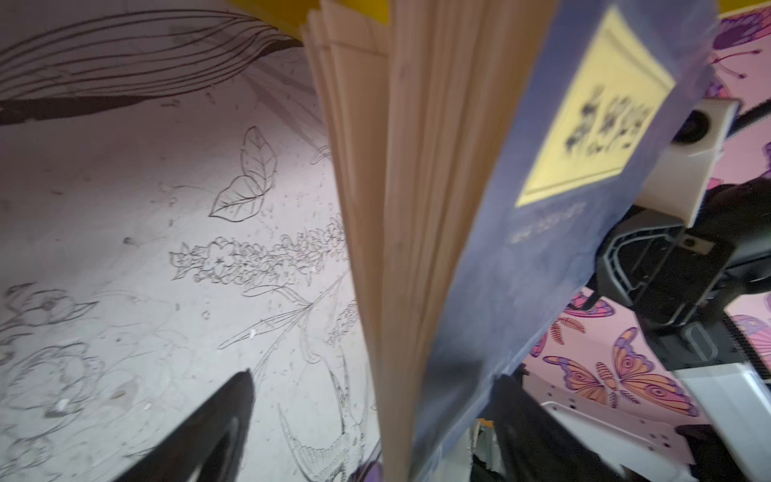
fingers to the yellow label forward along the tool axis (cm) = 1.5
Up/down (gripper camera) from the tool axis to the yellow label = up
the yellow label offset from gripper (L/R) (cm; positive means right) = 6.5
